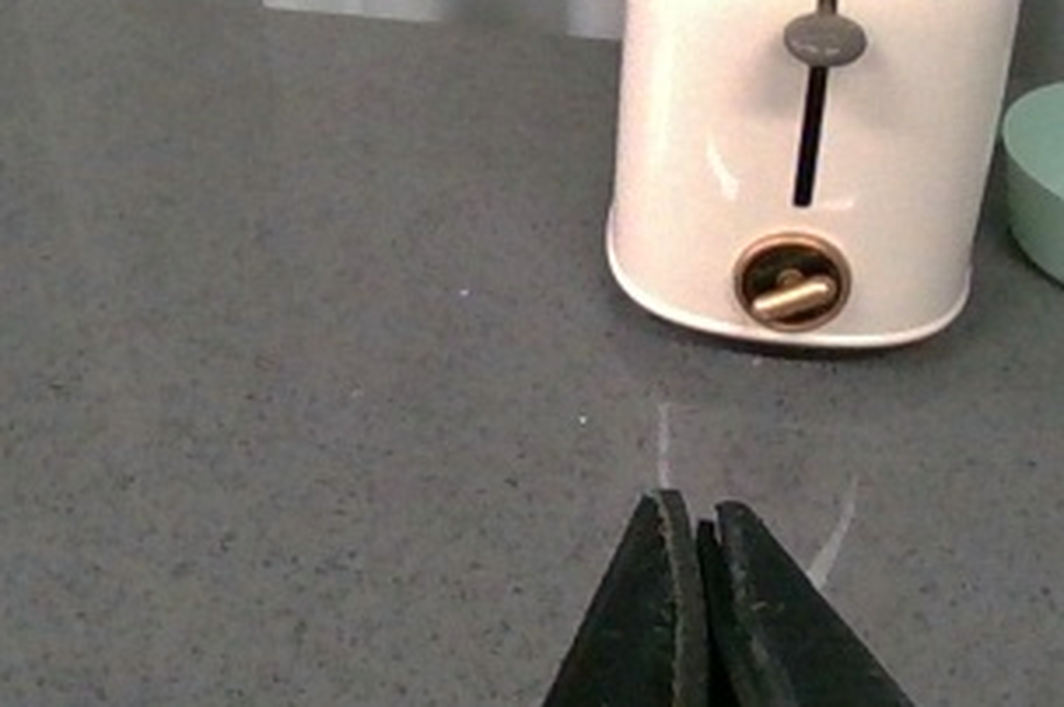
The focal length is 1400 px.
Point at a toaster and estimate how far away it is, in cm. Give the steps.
Pixel: (820, 26)
Edges: (623, 33), (1007, 65)
Size in the image = sqrt((1007 - 623)**2 + (65 - 33)**2) = 385 px
True size ~ 12.3 cm
Distance = focal length * true size / size in the image = 1400 * 12.3 / 385 = 44.7 cm
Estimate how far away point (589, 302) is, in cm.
53.7
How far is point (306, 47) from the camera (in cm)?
73.3
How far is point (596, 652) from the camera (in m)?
0.080
